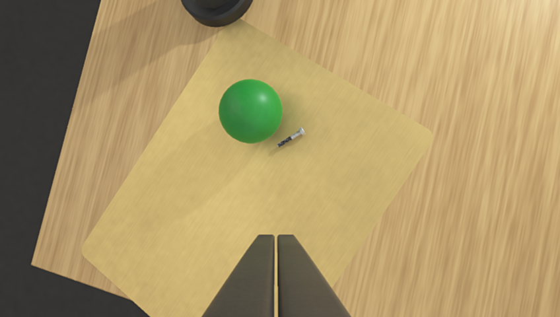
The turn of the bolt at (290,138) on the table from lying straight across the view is 30 degrees.
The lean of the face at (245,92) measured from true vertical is 68 degrees.
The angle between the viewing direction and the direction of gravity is 14 degrees.
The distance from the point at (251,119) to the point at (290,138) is 6.3 cm.
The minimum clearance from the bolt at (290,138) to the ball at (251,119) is 1.3 cm.
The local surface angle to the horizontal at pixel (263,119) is 48 degrees.
